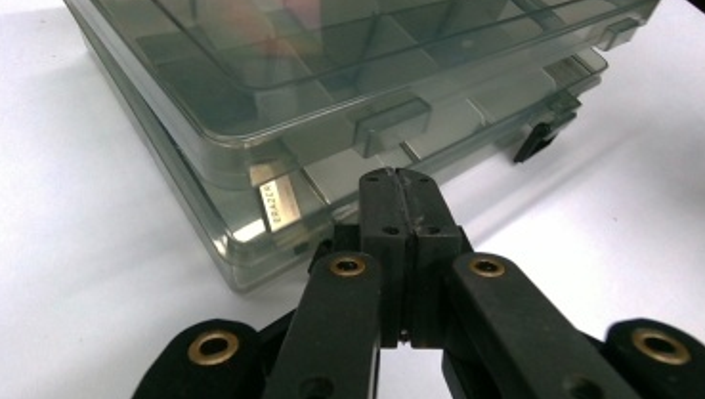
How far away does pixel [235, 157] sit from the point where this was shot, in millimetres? About 70 millimetres
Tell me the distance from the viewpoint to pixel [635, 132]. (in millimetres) About 246 millimetres
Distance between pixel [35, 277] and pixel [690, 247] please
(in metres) About 0.279 metres
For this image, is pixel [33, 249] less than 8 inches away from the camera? Yes
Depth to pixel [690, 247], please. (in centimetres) About 20.4 centimetres
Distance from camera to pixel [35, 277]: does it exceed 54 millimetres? Yes
